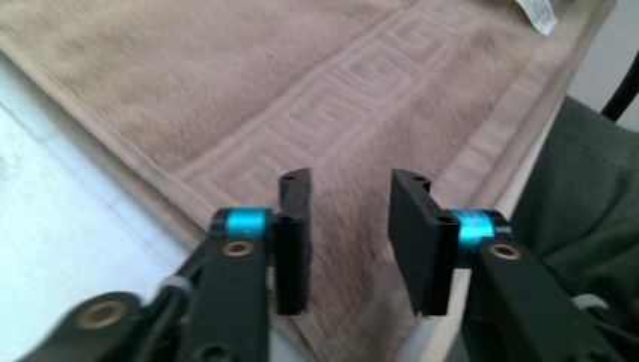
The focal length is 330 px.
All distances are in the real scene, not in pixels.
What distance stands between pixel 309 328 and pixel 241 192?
60 mm

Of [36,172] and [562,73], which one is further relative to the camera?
[562,73]

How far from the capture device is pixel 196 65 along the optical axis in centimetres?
17.4

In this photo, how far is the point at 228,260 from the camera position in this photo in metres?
0.07

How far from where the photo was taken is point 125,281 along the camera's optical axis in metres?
0.11

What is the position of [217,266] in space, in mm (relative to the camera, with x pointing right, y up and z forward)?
(-20, -17, 63)

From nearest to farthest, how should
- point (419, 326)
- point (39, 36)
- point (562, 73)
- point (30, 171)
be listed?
point (419, 326) → point (30, 171) → point (39, 36) → point (562, 73)

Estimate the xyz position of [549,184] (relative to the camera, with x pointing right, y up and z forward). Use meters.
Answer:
(0.194, -0.003, 0.274)

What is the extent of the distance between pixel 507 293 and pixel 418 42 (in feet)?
0.61

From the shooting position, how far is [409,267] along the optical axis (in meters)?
0.09

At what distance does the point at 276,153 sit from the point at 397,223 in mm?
73

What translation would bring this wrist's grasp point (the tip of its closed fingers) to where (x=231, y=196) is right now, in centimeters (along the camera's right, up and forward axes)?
(-4.6, 0.1, 2.1)

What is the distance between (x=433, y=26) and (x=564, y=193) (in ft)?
0.59

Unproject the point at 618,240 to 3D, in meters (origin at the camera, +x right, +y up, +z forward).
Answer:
(0.234, -0.046, 0.254)

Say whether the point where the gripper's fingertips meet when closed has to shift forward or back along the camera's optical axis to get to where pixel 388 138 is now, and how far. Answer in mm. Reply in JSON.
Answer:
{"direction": "forward", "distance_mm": 47}

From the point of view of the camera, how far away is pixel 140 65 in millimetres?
168

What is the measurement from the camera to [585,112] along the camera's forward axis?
0.988 ft

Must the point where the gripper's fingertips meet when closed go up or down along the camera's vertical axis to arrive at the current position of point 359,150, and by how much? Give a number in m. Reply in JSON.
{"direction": "up", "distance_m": 0.022}

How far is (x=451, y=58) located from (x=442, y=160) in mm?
84

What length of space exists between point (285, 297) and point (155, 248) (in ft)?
0.21

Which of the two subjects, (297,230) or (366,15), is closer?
(297,230)

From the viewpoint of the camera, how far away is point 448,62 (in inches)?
7.85

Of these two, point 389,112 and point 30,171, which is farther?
point 389,112

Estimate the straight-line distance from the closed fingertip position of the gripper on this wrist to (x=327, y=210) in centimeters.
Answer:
2.3

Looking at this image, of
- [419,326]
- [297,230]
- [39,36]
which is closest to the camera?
[297,230]

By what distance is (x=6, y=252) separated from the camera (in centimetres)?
11.2

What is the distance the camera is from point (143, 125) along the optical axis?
149 mm
